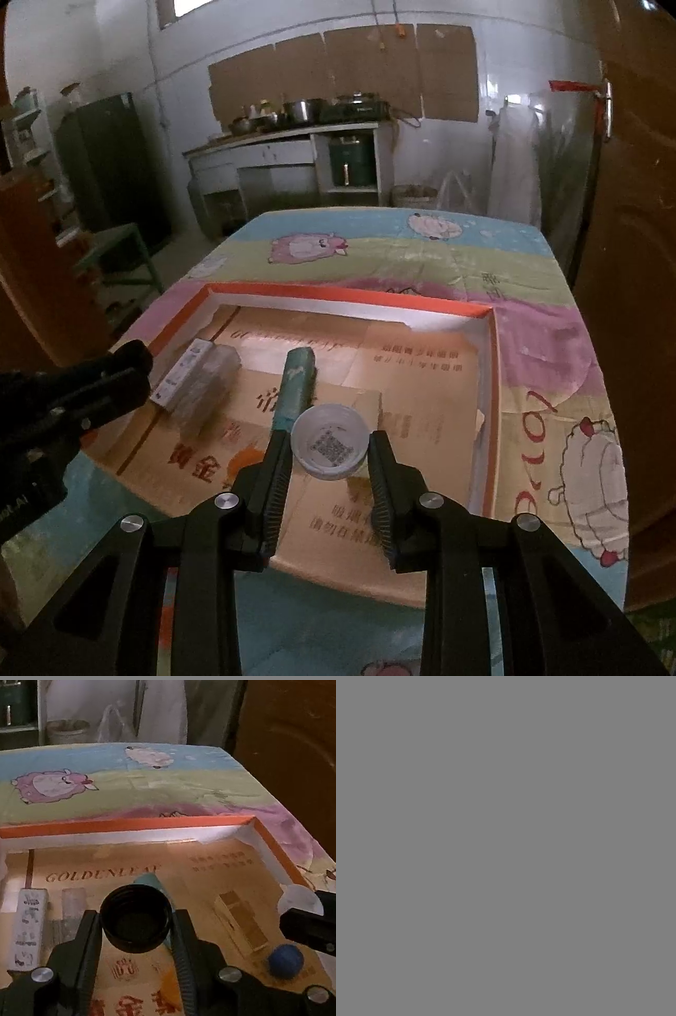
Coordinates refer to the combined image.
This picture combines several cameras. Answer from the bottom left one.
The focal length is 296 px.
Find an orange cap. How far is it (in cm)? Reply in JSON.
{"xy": [169, 981], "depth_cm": 19.1}
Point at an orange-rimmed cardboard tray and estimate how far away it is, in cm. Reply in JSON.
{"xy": [121, 824], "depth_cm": 30.7}
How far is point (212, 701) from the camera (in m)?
1.387
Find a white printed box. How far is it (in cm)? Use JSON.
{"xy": [29, 927], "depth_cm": 21.3}
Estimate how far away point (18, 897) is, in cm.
23.3
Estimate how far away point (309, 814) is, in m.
0.710
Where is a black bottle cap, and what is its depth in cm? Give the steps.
Location: (136, 918)
Edges: (129, 884), (145, 952)
Size in the image = sqrt((145 - 129)^2 + (952 - 884)^2) = 70 px
Actual size ≈ 3.1 cm
Distance = focal length * actual size / size in the image = 296 * 3.1 / 70 = 13.1 cm
